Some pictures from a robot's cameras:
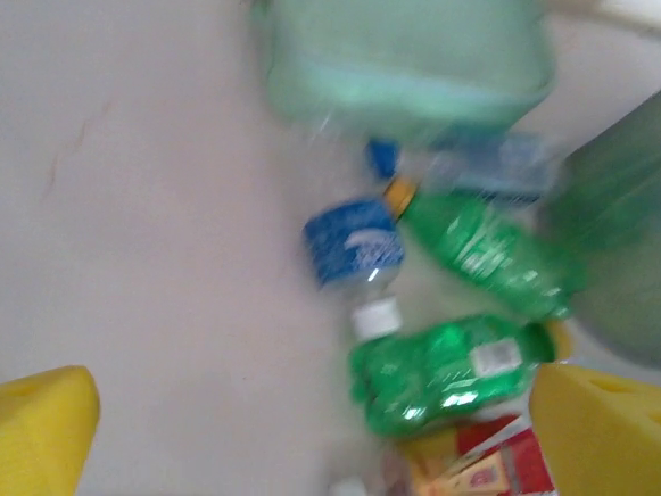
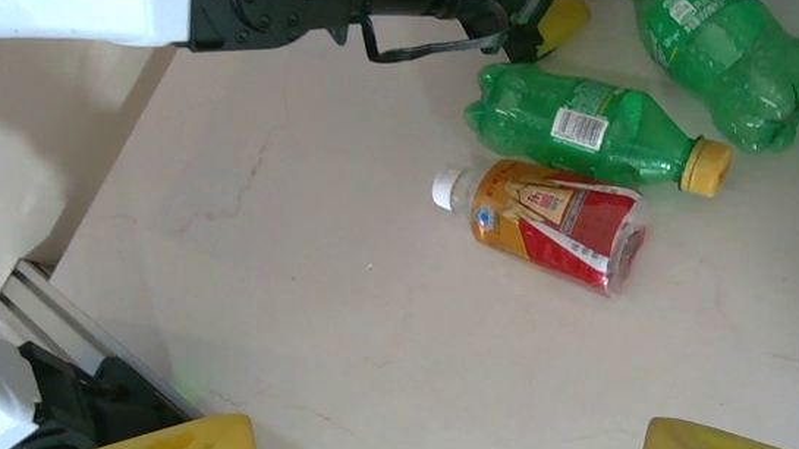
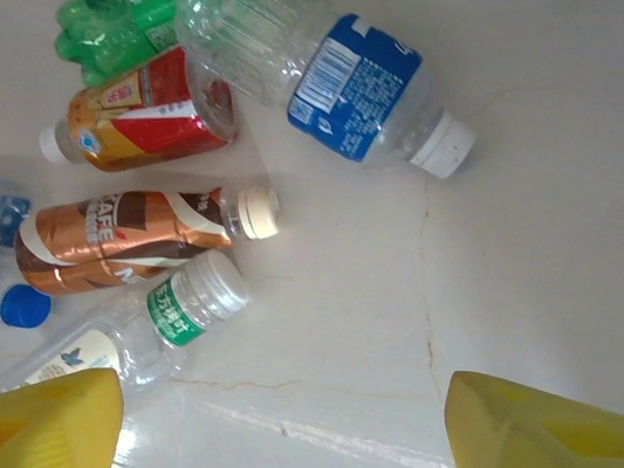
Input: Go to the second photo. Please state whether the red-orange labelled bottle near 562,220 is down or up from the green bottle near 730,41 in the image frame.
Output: Down.
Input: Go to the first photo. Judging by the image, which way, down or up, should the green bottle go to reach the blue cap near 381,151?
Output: Up.
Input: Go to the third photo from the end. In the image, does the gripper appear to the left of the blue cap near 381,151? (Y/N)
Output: Y.
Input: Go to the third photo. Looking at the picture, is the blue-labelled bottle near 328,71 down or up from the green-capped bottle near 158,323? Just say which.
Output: Up.
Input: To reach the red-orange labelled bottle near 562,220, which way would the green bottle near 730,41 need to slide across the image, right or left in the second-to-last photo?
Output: Left.
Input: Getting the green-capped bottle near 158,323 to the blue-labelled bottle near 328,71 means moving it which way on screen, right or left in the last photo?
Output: Right.
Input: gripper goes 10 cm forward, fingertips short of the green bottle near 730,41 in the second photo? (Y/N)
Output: Y.
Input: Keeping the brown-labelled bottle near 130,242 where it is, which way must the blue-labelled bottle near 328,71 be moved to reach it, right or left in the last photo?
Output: Left.
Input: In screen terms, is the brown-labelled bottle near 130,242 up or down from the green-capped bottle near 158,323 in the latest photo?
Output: Up.
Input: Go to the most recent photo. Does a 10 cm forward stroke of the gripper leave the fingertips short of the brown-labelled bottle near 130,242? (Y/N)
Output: Y.
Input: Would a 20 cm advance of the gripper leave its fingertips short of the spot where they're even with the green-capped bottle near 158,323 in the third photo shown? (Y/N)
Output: N.
